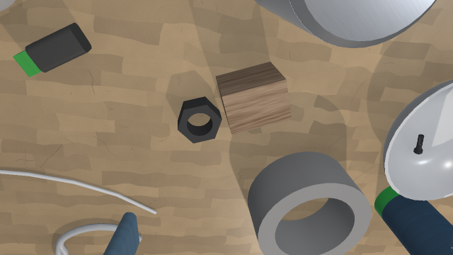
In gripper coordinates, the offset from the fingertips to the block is 4 millimeters to the left, 12 millimeters up and 122 millimeters forward.
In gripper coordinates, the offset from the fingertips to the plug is 139 millimeters to the left, 43 millimeters up and 124 millimeters forward.
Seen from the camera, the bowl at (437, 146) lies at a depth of 308 millimeters.
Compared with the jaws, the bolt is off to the right.
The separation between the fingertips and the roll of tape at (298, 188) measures 158 millimeters.
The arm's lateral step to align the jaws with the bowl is 192 millimeters to the right.
